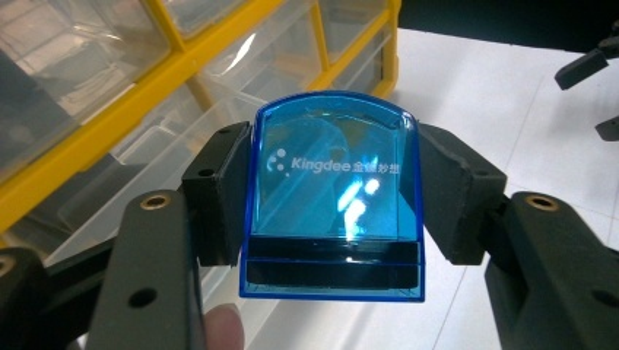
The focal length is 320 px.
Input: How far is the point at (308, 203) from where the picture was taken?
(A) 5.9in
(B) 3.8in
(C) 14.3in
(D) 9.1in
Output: (B) 3.8in
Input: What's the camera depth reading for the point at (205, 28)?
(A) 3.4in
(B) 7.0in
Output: (B) 7.0in
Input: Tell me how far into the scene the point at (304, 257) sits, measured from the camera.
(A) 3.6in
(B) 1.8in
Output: (A) 3.6in
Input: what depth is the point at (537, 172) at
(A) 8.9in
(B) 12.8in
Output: (B) 12.8in
